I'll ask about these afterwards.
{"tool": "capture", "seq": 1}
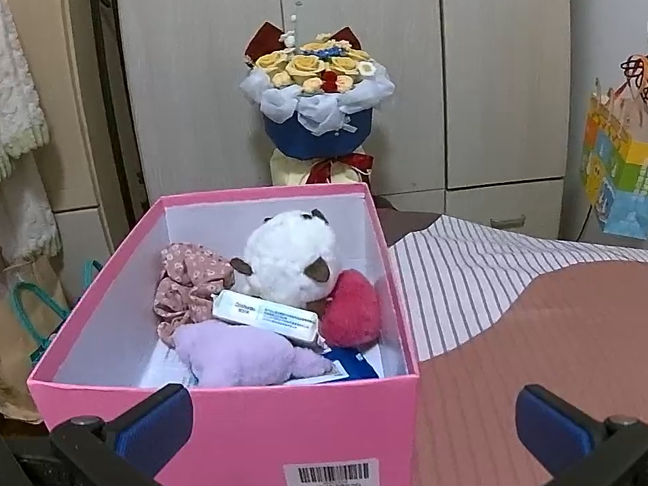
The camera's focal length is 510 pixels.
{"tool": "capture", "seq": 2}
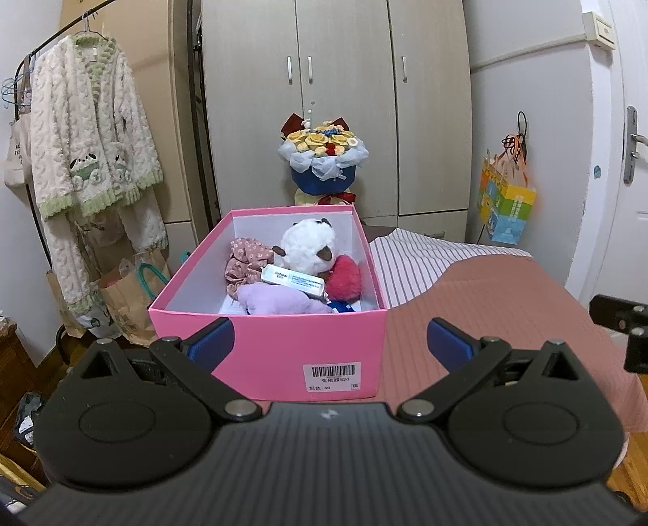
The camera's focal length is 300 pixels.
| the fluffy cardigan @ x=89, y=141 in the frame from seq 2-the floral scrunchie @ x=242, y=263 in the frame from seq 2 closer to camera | The floral scrunchie |
